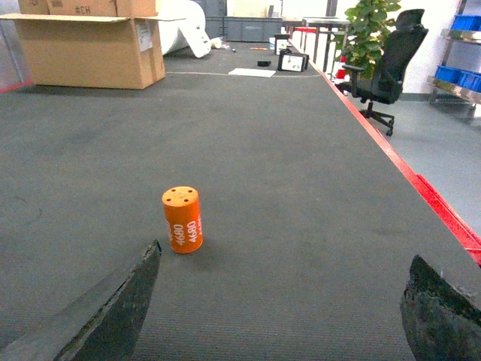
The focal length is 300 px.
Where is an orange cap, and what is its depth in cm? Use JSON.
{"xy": [183, 219], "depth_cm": 37.6}
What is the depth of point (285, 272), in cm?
38.3
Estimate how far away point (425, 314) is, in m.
0.09
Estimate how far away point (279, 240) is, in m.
0.44
